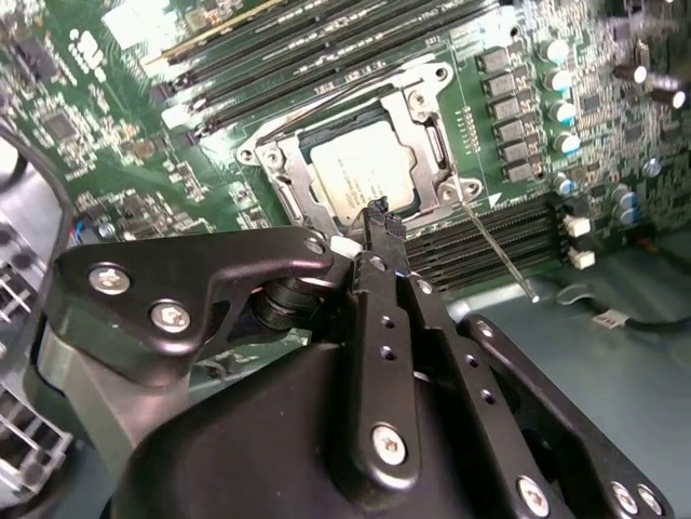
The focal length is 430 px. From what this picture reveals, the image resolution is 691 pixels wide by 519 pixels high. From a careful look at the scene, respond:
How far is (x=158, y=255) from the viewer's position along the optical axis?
8.1 cm

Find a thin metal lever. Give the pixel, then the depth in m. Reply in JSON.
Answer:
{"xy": [497, 247], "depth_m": 0.218}

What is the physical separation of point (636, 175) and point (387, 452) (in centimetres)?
20.7

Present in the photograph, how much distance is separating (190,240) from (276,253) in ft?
0.068

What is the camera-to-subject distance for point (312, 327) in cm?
11.4

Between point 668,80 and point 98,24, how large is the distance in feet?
0.786

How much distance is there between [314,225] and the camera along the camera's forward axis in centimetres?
21.2

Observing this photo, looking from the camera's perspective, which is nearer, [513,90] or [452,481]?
[452,481]

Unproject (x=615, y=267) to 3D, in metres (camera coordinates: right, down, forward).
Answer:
(0.139, 0.005, 0.217)

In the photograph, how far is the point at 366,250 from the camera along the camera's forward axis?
0.455 feet

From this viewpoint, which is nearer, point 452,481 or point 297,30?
point 452,481

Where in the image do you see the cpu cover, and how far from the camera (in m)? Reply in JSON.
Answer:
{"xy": [431, 123], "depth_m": 0.191}

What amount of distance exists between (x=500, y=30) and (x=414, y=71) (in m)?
0.038

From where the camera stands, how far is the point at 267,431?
0.209 ft

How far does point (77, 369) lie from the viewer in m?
0.067

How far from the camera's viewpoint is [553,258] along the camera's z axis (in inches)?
8.83

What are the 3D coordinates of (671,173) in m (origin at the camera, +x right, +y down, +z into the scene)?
(0.157, -0.040, 0.203)

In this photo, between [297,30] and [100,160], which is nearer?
[297,30]

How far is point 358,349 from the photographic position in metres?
0.081
